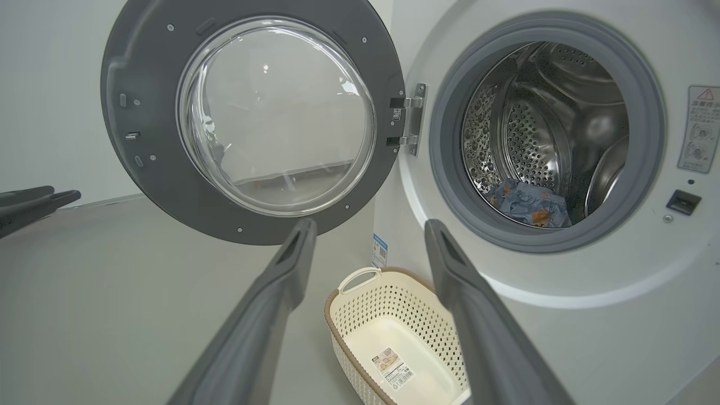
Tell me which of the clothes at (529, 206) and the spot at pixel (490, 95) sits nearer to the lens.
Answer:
It looks like the clothes at (529, 206) is nearer.
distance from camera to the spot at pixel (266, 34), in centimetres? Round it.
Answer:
33 cm.
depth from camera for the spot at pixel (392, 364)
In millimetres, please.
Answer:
Looks like 541 mm.
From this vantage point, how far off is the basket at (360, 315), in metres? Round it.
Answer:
I'd say 0.60 m.
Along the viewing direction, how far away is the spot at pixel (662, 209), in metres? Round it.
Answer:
0.26 m or so.
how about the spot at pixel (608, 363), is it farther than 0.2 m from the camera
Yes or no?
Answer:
Yes
